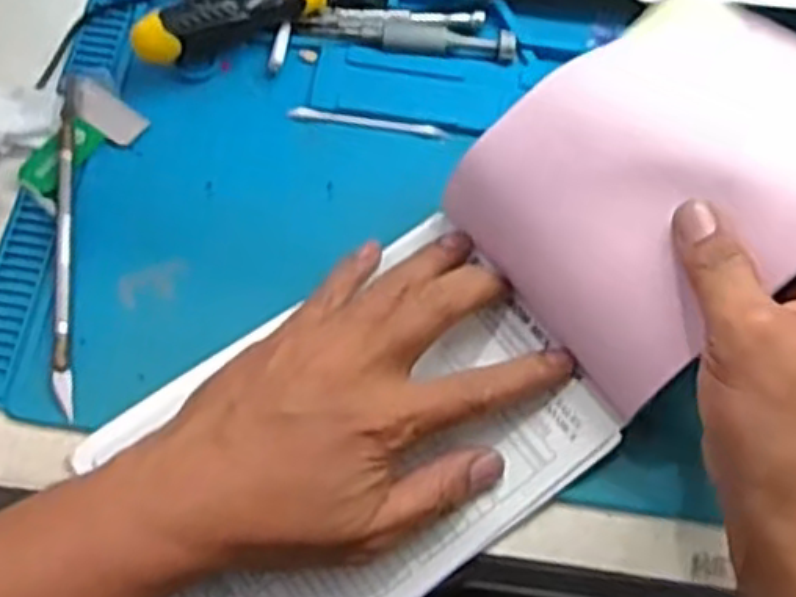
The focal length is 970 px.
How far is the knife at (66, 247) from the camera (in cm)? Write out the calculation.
Edge pixels: (66, 81), (61, 413)
True span parallel to the image plane ≈ 16.5 cm
Span in pixels = sqrt((66 - 61)^2 + (413 - 81)^2) = 332 px
Distance from the camera = focal length * true span / span in pixels = 970 * 16.5 / 332 = 48.2 cm
